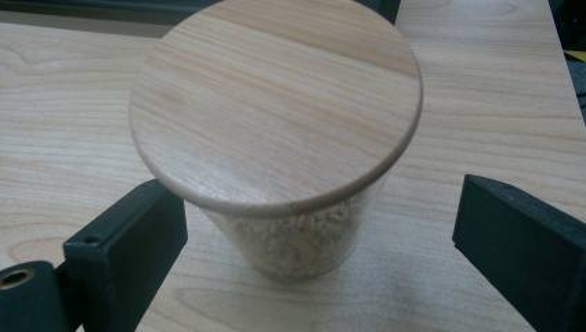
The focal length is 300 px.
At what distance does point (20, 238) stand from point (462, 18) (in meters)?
0.28

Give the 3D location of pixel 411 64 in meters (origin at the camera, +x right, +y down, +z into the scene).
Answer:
(0.026, -0.022, 0.065)

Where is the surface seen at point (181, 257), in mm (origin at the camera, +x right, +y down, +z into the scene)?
(-49, 40, 132)

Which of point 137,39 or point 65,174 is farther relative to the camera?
point 137,39

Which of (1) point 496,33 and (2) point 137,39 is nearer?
(1) point 496,33

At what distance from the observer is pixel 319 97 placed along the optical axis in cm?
6.3

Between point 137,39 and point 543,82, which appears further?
point 137,39

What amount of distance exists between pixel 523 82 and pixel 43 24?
13.21 inches

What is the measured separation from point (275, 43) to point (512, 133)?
14.2 centimetres

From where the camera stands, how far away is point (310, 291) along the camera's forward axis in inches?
4.79

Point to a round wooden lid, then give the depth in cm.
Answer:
(277, 104), 6.3 cm

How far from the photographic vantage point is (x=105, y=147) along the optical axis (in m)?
0.17

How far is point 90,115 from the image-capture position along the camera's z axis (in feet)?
0.59

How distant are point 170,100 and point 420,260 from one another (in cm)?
11.3

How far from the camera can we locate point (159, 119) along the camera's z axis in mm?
63

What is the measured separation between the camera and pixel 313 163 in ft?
0.18

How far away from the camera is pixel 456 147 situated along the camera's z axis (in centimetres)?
15.1

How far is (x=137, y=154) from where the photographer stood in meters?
0.16

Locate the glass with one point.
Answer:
(304, 242)
